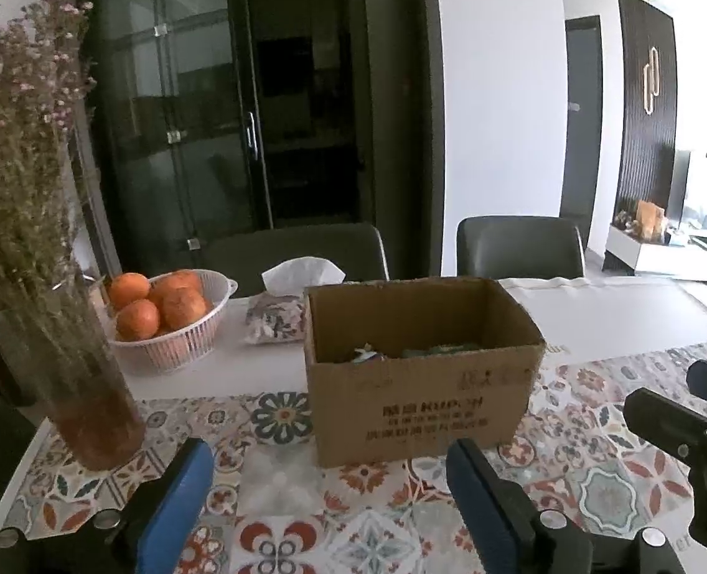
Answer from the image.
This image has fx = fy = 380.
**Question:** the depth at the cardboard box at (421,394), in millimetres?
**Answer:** About 343 mm.

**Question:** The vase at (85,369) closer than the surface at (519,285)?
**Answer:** yes

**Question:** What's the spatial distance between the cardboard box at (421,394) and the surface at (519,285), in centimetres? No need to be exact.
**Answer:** Around 53 cm.

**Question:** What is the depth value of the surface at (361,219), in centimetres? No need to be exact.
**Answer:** 180 cm from the camera.

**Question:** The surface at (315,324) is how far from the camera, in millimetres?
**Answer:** The camera is 464 mm from the surface at (315,324).

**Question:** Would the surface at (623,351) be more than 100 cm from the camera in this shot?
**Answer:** no

